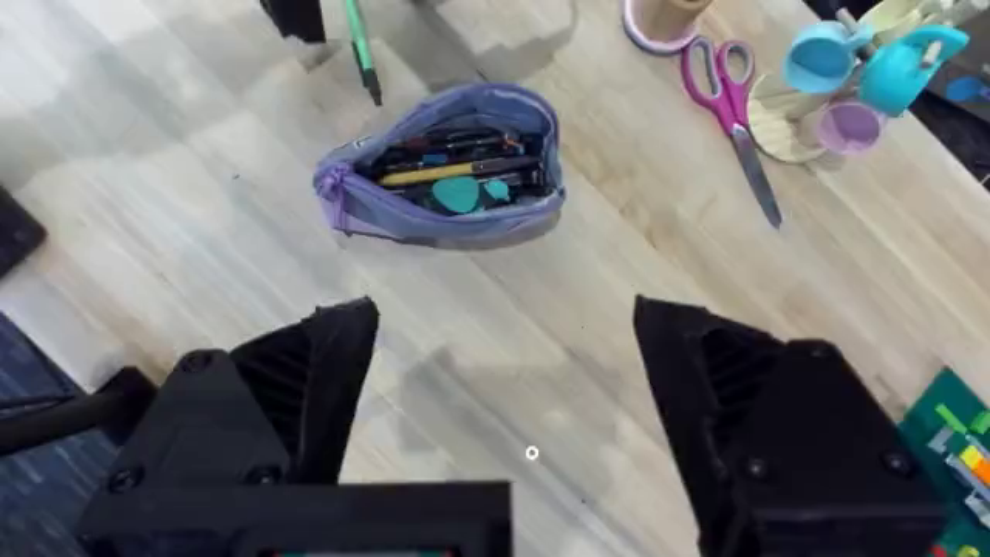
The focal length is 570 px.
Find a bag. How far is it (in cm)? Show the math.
Pixel: (365, 209)
Edges: (322, 161), (557, 161)
Size in pixels = 557 - 322 = 235 px
Actual size ≈ 19.9 cm
Depth = focal length × actual size / size in pixels = 570 × 19.9 / 235 = 48.3 cm
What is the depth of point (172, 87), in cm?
51.4
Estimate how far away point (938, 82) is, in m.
1.65
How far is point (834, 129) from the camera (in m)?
0.55
